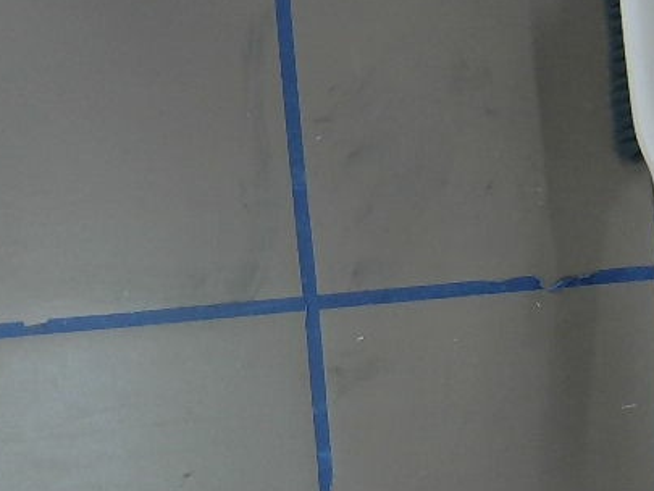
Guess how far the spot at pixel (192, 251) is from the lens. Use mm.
495
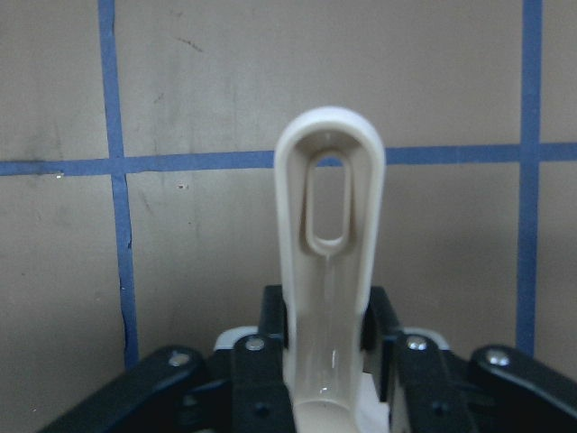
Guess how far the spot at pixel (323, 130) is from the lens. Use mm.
112
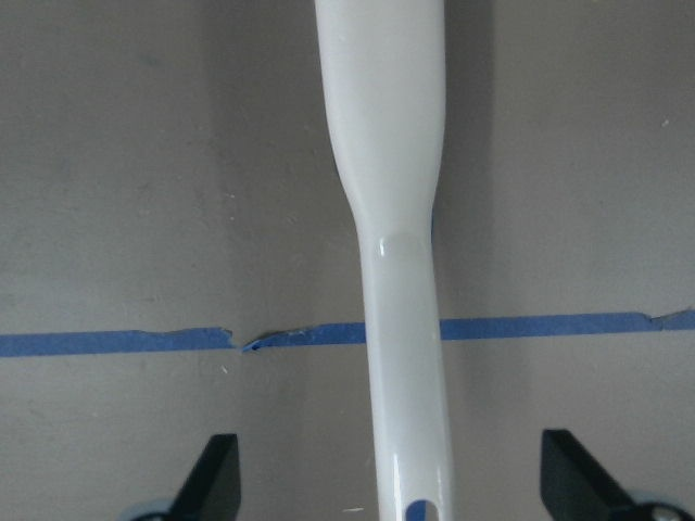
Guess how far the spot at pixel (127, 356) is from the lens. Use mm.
218
